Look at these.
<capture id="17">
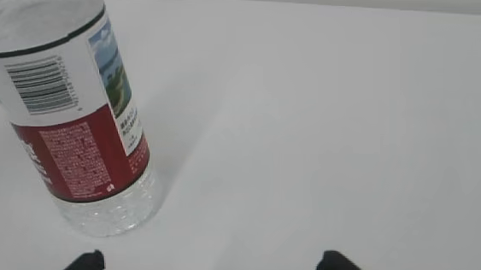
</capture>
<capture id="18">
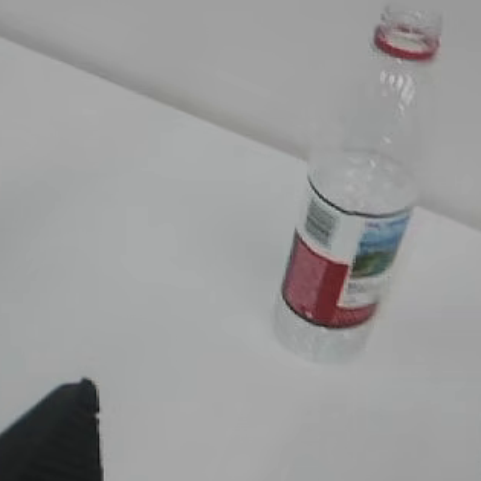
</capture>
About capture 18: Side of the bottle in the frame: right.
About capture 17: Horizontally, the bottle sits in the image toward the left.
